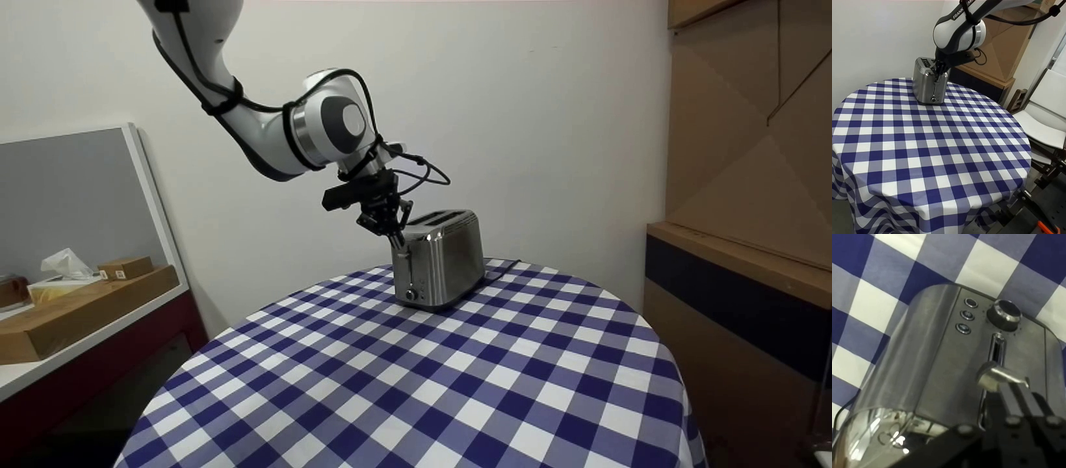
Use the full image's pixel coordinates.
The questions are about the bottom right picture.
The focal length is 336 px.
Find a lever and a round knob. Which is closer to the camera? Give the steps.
Lever: pixel (995, 375), depth ≈ 18.7 cm
Round knob: pixel (1005, 314), depth ≈ 26.0 cm
Depths: 18.7 < 26.0
Answer: lever
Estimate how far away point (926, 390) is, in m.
0.196
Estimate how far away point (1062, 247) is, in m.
0.274
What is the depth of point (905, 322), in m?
0.265
